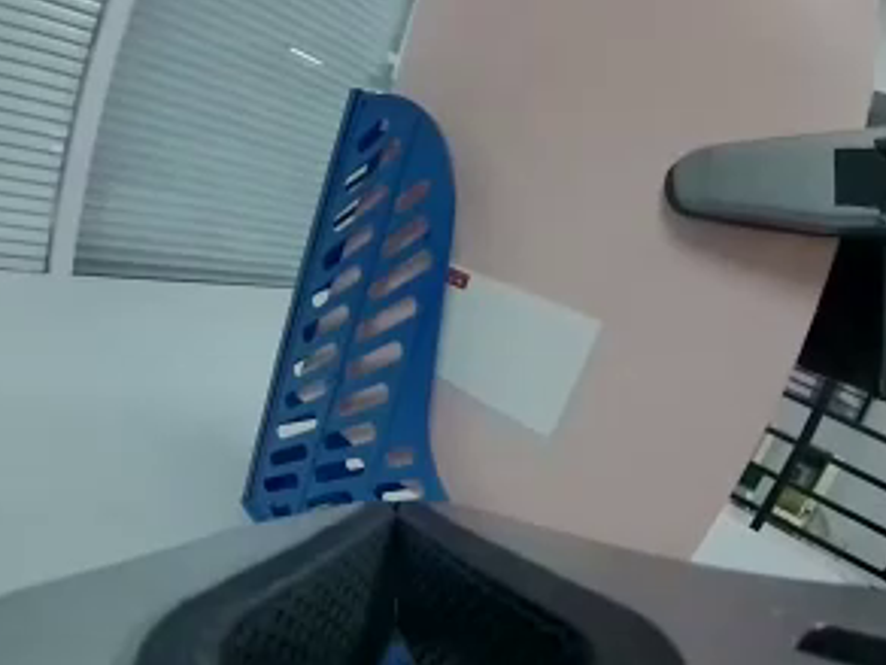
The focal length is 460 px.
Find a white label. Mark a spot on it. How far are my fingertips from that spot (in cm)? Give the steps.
Where the fingertips would meet: at (419, 490), depth ≈ 11.0 cm
White label: at (517, 359), depth ≈ 19.8 cm
Forward = object depth - fingertip depth = 19.8 - 11.0 = 8.8 cm
Right of the fingertips ≈ 4.9 cm
Down from the fingertips ≈ -1.8 cm
Distance = √(forward² + right² + down²) = √(8.8² + 4.9² + (-1.8)²) = 10.2 cm
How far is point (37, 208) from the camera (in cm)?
57.9
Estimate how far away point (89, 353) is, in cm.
45.5
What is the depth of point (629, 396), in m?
0.168
